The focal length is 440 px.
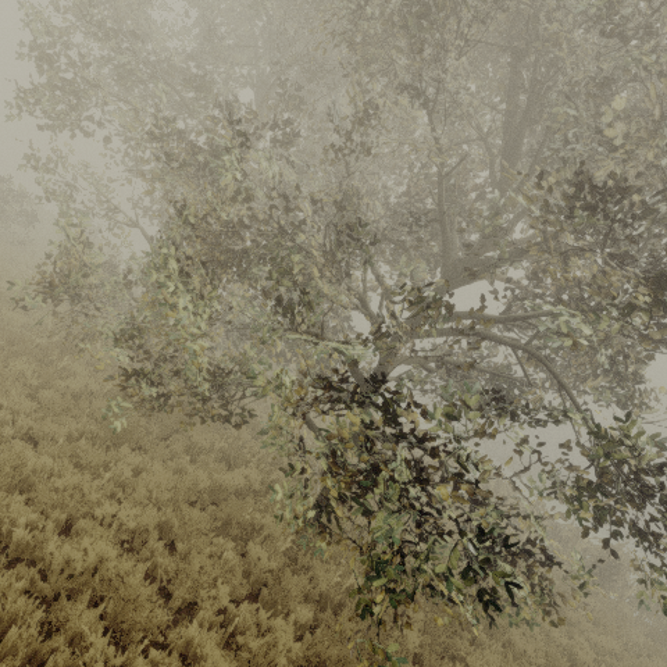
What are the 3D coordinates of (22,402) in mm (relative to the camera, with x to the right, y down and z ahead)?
(-5317, 1173, 7124)

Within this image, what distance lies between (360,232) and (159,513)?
5001 millimetres

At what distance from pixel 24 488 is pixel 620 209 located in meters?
8.15

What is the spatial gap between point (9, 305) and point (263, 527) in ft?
29.7

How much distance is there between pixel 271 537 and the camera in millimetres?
7352

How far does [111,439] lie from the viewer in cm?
771

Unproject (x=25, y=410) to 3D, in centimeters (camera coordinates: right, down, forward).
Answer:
(-522, 130, 706)

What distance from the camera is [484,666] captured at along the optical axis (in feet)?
23.2

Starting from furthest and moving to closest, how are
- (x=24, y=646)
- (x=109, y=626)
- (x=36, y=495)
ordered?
(x=36, y=495), (x=109, y=626), (x=24, y=646)

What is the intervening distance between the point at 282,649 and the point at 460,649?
12.9 ft

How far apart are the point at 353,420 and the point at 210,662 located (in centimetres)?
279

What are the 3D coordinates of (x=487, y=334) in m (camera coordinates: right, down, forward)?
(2.47, 0.00, 7.60)

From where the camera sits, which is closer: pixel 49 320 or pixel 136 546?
pixel 136 546

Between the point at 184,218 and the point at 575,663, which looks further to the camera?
the point at 575,663

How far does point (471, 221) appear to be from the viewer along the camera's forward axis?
9415 millimetres

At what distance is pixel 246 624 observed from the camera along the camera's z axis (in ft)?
18.2

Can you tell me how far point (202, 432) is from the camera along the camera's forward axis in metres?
9.69

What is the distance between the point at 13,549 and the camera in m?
4.66

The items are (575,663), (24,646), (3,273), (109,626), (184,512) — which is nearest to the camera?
(24,646)

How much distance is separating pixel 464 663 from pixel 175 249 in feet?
24.5

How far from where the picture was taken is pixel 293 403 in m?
4.63

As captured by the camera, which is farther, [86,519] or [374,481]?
[86,519]

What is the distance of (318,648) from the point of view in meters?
5.49
